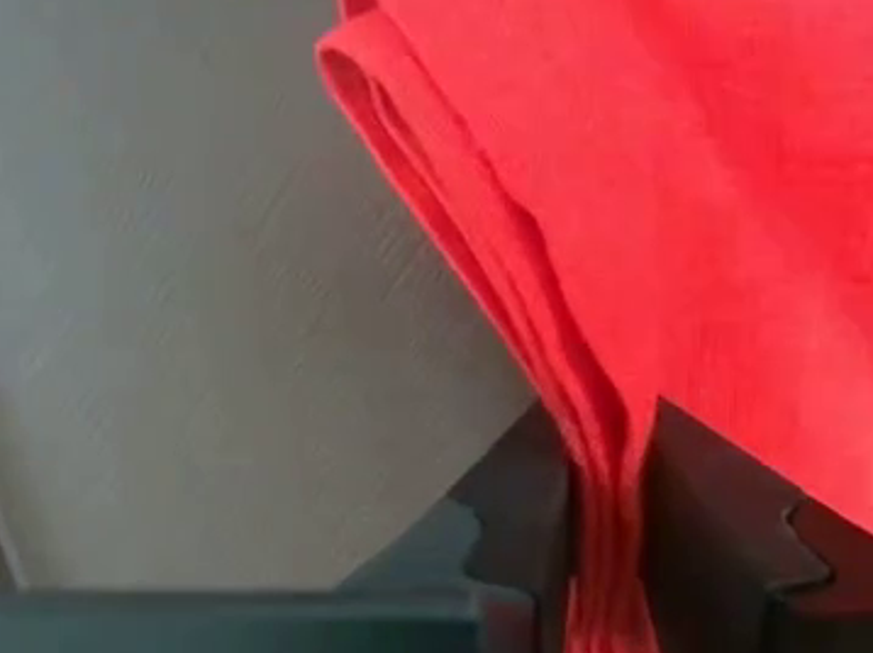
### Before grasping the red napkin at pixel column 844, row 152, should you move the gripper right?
Yep.

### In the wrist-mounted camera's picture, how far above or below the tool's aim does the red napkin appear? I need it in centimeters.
3.8cm up.

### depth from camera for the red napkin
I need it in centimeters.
11.4cm.

